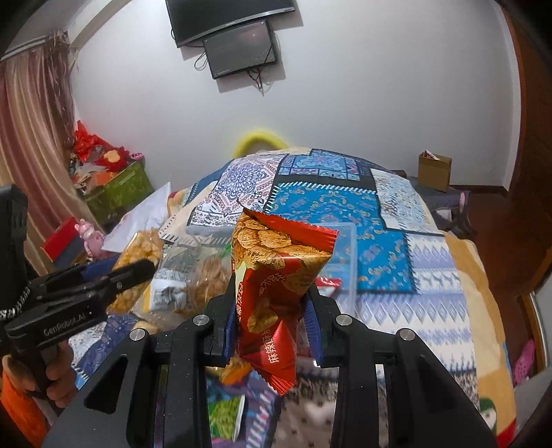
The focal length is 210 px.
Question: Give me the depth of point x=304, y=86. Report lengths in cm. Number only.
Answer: 100.8

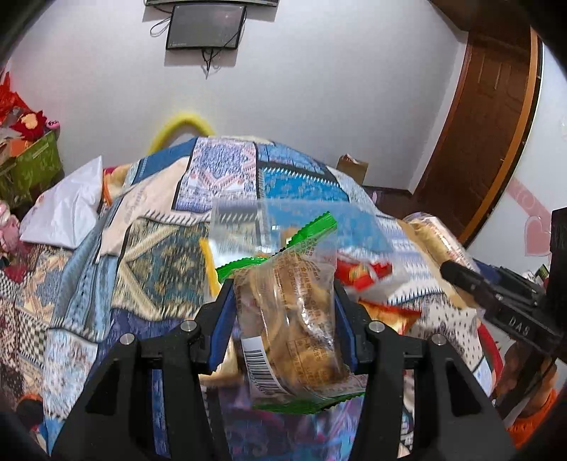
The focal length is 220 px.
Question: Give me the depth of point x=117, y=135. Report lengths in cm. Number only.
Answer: 96.5

